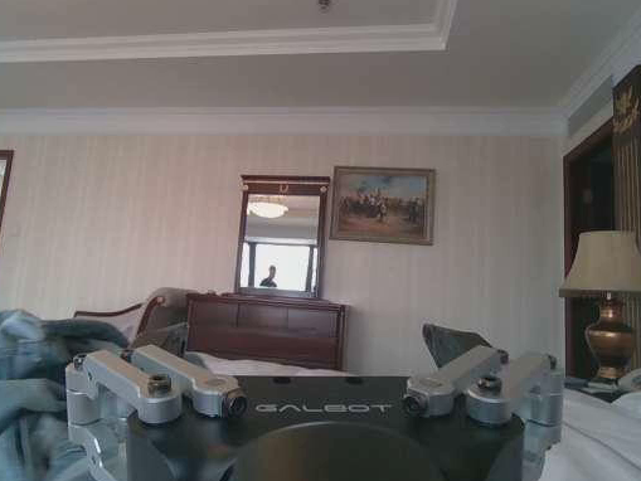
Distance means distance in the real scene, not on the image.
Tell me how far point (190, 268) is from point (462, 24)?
272.3 centimetres

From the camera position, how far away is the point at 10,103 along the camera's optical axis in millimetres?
4220

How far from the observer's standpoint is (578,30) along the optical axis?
2856 millimetres

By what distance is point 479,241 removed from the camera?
3.871 meters

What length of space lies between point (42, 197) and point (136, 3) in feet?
7.600

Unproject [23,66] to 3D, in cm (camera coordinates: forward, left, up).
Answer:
(347.4, 223.4, 131.3)

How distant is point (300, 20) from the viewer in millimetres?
3032

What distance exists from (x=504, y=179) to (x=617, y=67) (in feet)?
3.697

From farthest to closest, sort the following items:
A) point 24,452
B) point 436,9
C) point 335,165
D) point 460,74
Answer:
point 335,165 → point 460,74 → point 436,9 → point 24,452

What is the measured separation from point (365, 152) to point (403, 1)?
1.405 meters

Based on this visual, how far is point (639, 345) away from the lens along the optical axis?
2543 mm

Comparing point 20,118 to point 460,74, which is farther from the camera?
point 20,118

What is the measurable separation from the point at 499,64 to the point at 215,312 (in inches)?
100.97

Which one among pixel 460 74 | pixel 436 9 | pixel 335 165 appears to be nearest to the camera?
pixel 436 9

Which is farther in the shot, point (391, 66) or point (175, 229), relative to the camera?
point (175, 229)

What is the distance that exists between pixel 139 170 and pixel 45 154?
97.5 centimetres

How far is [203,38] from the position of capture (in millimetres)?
3229

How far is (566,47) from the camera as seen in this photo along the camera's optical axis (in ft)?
9.934

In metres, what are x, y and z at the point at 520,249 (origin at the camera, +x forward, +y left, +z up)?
(3.826, -1.498, -0.068)

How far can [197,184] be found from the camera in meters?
4.186

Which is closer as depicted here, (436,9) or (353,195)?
(436,9)

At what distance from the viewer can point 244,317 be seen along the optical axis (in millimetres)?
3514

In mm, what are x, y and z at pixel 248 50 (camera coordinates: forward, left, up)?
(3211, 479, 1267)
